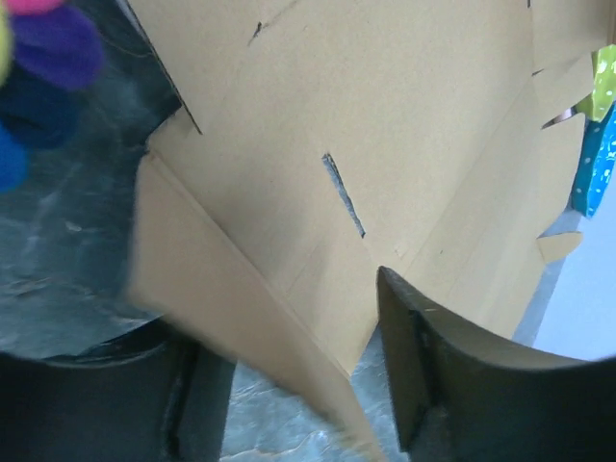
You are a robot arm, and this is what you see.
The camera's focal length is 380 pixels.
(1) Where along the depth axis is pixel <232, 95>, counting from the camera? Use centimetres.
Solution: 13.4
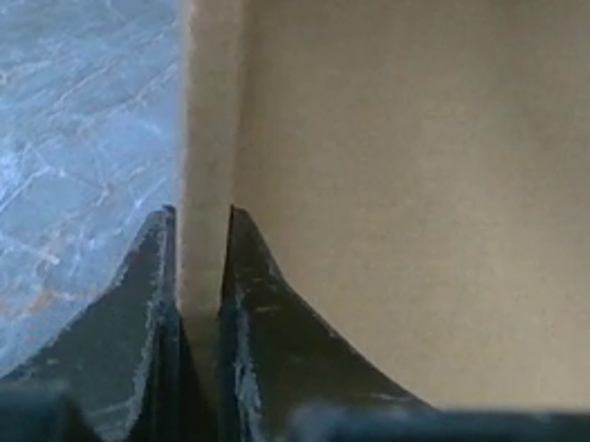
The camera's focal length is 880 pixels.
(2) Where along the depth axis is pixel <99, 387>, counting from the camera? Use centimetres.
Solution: 8.1
